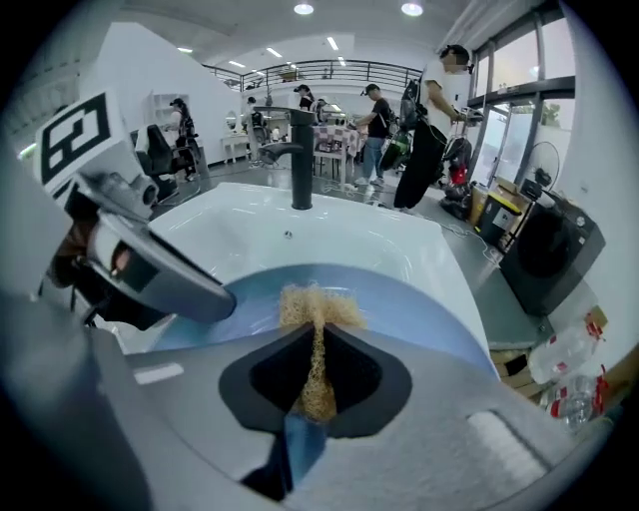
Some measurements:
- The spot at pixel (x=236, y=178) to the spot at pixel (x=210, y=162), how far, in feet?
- Approximately 5.8 ft.
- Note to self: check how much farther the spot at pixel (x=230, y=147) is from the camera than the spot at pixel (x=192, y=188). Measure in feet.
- Approximately 4.6 ft.
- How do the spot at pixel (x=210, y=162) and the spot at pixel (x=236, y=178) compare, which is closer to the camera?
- The spot at pixel (x=236, y=178).
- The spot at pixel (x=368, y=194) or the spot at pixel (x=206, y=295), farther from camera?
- The spot at pixel (x=368, y=194).
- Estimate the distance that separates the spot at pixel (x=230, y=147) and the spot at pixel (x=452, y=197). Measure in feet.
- Approximately 16.5 ft.
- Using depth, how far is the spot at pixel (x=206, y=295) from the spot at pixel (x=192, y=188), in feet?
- Approximately 9.3 ft.
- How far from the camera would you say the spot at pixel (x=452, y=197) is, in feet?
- Approximately 5.3 ft.
